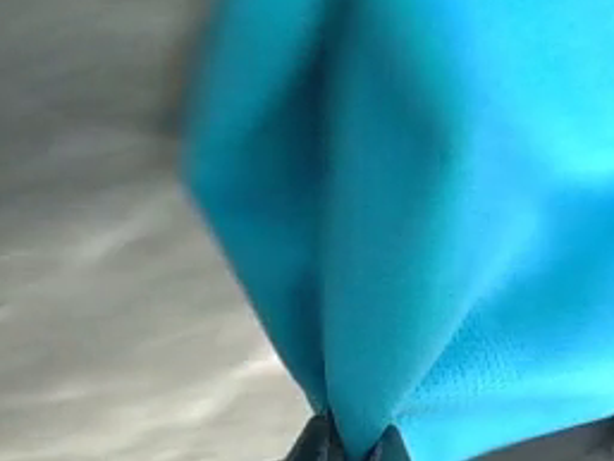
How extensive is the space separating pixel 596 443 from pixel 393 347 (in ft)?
1.284

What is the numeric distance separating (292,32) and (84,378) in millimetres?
87

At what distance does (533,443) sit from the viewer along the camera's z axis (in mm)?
420

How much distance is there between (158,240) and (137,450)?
69mm

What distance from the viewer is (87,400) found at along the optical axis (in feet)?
0.679

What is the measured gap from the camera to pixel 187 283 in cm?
20.2

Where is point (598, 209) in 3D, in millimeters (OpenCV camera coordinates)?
(74, -5, 232)

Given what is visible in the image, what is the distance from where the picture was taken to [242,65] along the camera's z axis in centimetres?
16.9

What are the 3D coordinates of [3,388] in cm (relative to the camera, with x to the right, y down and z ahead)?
(-6.0, 3.2, 18.9)

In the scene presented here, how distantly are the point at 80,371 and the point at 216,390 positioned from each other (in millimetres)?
45

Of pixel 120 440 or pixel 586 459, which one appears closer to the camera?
pixel 120 440

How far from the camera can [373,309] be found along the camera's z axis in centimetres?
14.7

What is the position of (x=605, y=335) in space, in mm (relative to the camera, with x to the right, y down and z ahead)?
(72, 25, 219)

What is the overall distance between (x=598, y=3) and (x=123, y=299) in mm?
120

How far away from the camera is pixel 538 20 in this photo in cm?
19.5

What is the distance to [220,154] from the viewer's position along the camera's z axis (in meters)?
0.177

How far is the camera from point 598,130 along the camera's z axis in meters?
0.222

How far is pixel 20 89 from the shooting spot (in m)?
0.149

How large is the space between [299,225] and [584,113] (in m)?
0.082
